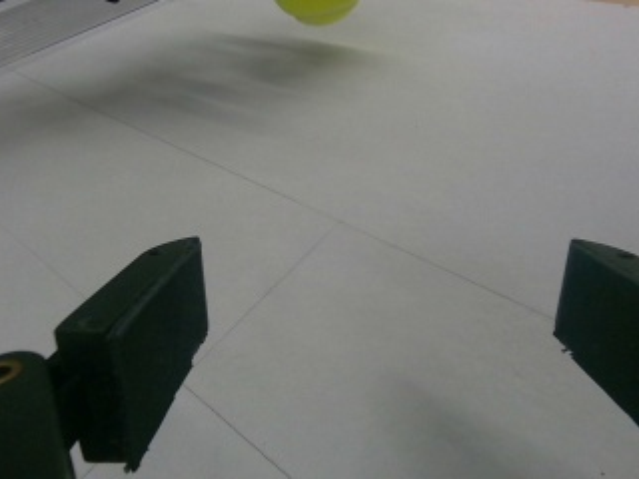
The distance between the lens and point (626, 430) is 123 mm.
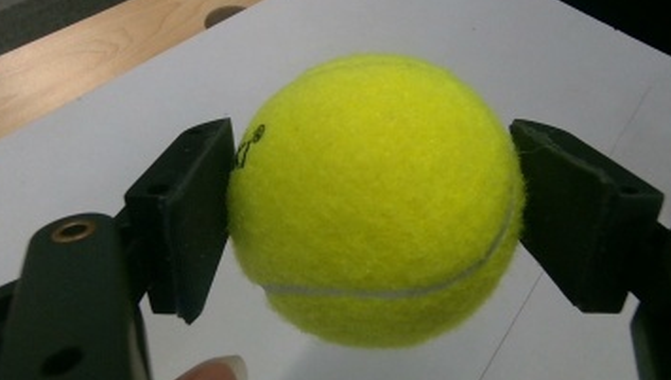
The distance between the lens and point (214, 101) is 285 mm.
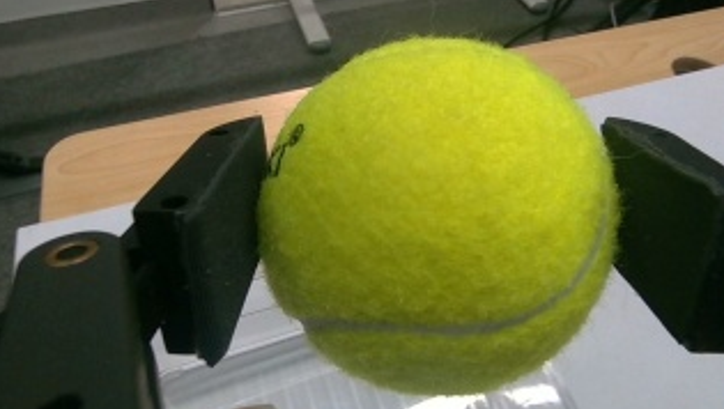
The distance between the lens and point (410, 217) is 79 mm.
